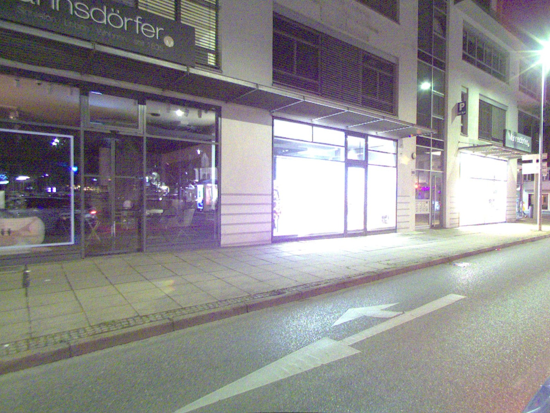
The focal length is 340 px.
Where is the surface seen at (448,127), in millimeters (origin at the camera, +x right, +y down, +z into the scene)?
(8056, -3525, 15436)

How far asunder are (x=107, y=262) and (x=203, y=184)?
16.1 ft

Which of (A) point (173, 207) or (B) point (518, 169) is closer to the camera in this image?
(A) point (173, 207)

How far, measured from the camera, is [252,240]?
9.34 meters

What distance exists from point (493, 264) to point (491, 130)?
46.4 ft

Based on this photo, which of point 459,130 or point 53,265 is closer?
point 53,265

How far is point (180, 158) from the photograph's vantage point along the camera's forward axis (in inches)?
531

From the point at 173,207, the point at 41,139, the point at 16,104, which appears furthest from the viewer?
the point at 41,139

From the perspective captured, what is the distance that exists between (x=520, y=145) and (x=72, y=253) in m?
19.2

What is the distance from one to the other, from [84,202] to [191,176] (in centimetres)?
547

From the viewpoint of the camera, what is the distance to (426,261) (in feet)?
24.9

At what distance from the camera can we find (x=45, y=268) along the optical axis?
6.12 metres

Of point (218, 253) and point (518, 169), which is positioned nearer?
point (218, 253)

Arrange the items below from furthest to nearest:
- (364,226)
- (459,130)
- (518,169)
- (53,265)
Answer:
1. (518,169)
2. (459,130)
3. (364,226)
4. (53,265)

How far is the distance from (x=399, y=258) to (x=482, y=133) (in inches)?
556

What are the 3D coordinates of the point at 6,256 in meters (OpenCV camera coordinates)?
(-4.79, 0.85, 6.32)

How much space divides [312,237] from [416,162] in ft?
30.0

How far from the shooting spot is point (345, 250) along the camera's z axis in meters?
8.79

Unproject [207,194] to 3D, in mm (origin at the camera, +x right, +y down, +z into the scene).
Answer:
(-2205, -369, 11251)

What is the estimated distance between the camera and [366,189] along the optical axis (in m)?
12.1

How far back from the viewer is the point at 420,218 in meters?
16.8

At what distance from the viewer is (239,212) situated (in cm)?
910

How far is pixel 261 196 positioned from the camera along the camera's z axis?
948 cm
